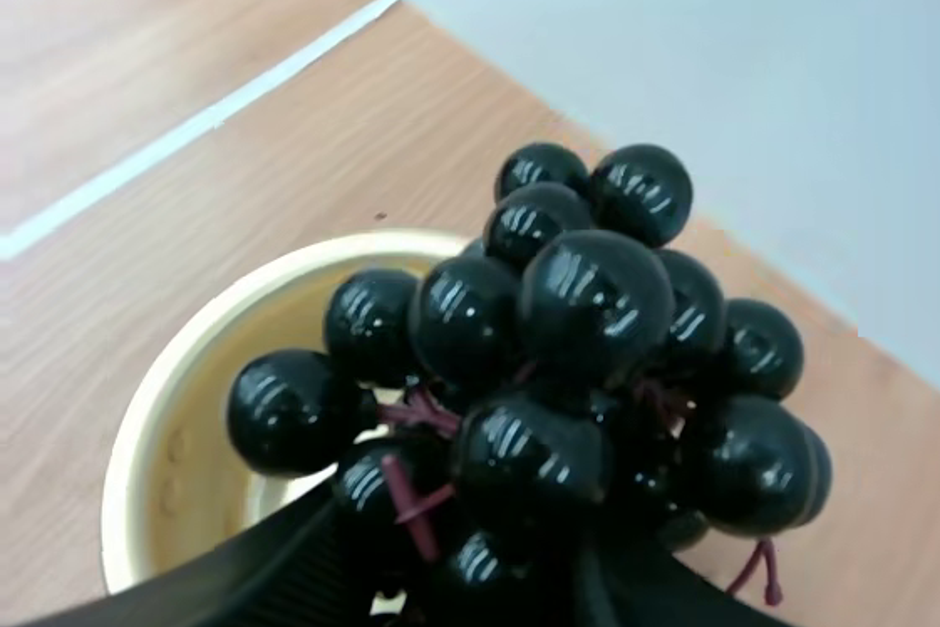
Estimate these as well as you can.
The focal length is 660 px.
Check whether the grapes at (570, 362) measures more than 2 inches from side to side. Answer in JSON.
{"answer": false}
